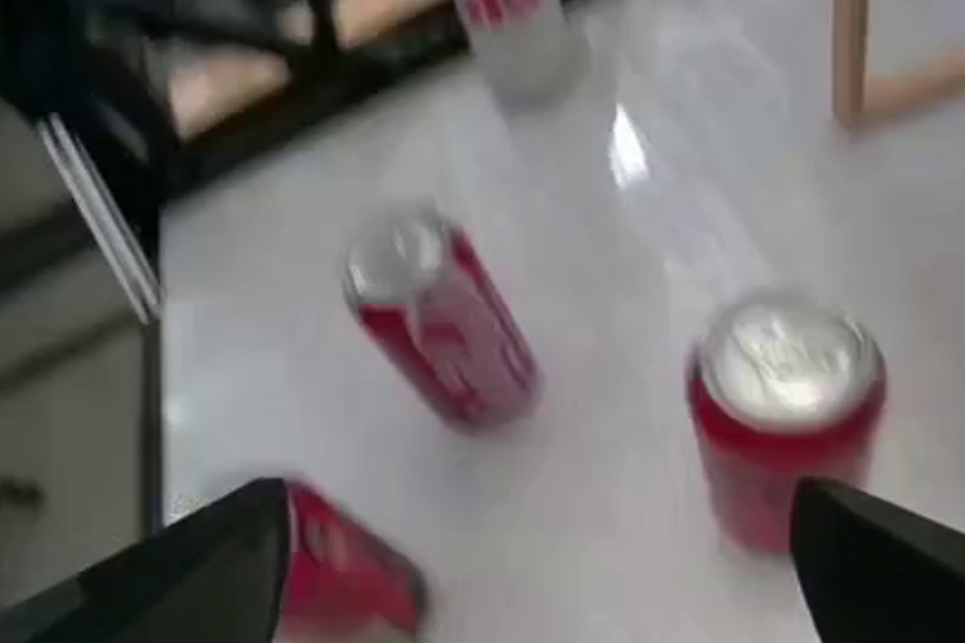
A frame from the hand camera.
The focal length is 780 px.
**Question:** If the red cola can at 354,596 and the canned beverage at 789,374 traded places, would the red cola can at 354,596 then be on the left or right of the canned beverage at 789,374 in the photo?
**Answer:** right

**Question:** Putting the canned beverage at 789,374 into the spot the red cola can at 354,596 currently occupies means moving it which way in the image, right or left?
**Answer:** left

